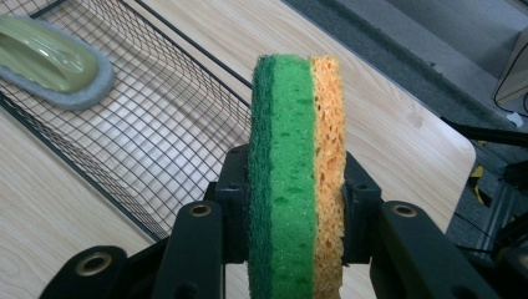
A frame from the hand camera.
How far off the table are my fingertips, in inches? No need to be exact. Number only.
8
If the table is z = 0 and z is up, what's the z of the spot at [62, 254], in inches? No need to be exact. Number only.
0
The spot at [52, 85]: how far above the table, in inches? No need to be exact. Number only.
1
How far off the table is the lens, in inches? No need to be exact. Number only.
12
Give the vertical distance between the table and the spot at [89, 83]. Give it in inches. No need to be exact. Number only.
1
